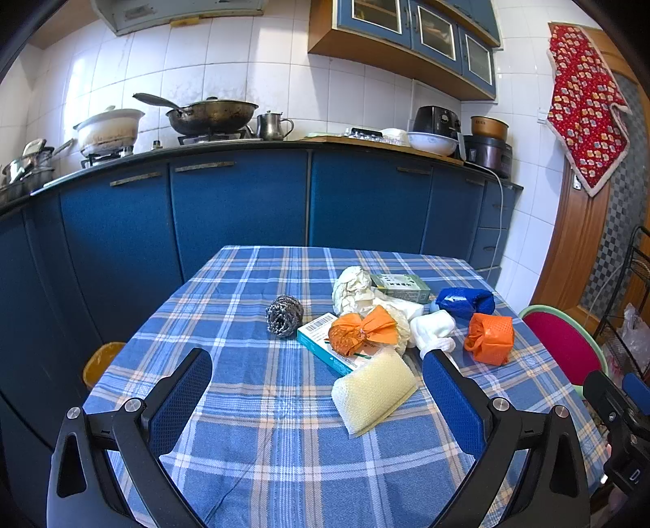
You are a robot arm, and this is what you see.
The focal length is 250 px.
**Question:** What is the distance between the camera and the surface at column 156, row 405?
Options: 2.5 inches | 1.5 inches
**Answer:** 2.5 inches

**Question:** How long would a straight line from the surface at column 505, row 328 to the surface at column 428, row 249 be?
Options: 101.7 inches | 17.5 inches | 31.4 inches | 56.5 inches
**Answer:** 31.4 inches

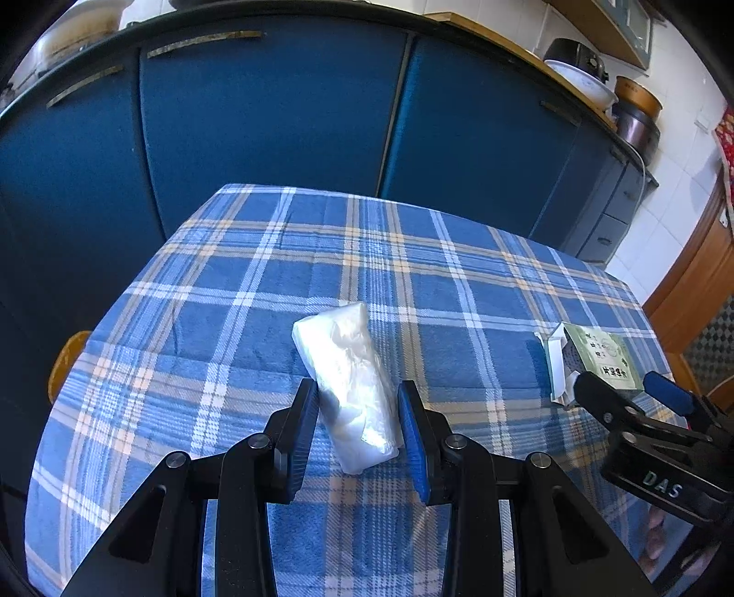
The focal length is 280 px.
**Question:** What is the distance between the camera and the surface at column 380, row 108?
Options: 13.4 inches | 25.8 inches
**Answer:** 13.4 inches

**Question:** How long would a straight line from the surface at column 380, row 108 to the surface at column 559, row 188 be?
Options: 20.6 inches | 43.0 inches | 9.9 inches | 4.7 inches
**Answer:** 20.6 inches

